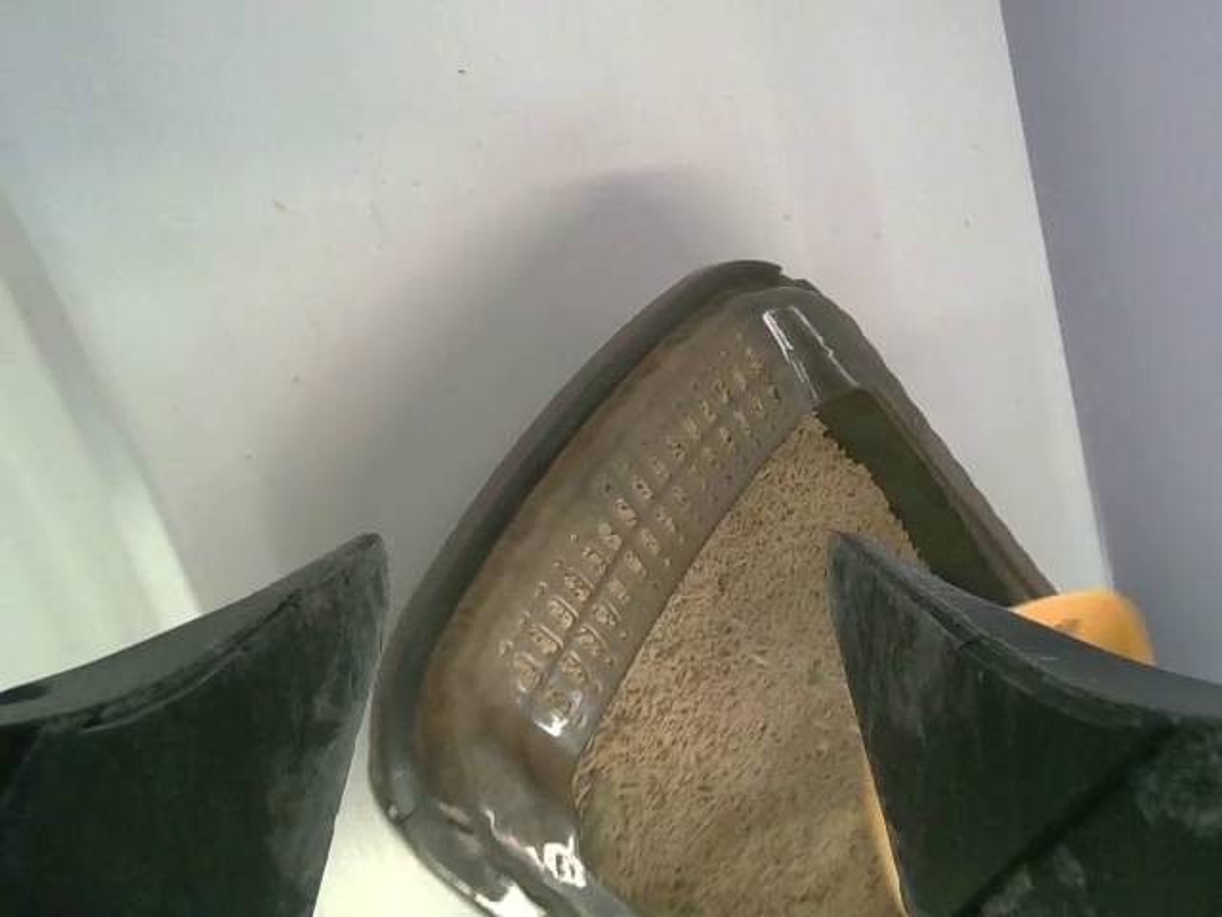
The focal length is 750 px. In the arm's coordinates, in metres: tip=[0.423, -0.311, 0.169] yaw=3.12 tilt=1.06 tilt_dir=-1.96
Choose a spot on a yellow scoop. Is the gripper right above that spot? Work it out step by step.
Yellow scoop: at (1096, 616)
Spot straight below the gripper: (389, 537)
Gap right in the image ≈ 0.185 m
Gap up in the image ≈ -0.027 m
Image right, in the arm's axes = (cos(yaw), sin(yaw)) = (cos(3.12), sin(3.12)) = (-1.000, 0.022)
Image up, in the arm's axes = (-sin(yaw), cos(yaw)) = (-0.022, -1.000)
Move = gap right · image right + gap up · image up = 0.185 · (-1.000, 0.022) + (-0.027) · (-0.022, -1.000) = (-0.184, 0.031) m
Goal = tip + move = (0.423, -0.311) + (-0.184, 0.031) = (0.239, -0.280) m
Distance to move = √((-0.184)² + 0.031²) = 0.187 m
Lined up (within 0.02 m)? 0.187 ≥ 0.02, so no
